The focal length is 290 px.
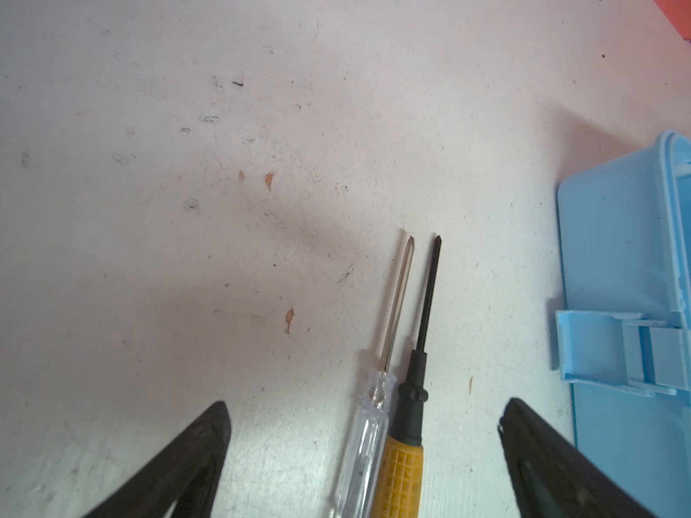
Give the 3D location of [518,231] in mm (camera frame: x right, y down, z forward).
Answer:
(132, -20, 211)

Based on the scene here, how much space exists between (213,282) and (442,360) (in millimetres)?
134

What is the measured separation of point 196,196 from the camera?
0.131 m

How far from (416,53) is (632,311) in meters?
0.213

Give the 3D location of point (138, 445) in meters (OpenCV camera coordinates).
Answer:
(-0.078, 0.066, 0.116)

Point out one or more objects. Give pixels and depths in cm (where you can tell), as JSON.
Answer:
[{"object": "clear screwdriver", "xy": [377, 394]}, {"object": "yellow-handled screwdriver", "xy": [413, 404], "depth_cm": 14.9}]

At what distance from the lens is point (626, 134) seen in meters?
0.296

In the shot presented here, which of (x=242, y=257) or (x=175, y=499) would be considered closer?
(x=175, y=499)

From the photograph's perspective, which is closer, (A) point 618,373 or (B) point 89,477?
(B) point 89,477

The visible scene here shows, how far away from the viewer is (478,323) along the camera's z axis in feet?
0.615

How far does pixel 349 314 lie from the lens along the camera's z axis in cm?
15.3

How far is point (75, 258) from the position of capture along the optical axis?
114 mm

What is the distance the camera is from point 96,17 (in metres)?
0.123

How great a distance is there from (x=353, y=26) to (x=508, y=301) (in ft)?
0.640

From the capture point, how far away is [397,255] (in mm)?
168

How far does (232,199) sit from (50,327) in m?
0.077

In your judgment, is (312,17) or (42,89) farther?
(312,17)

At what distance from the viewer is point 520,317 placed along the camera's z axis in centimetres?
20.3
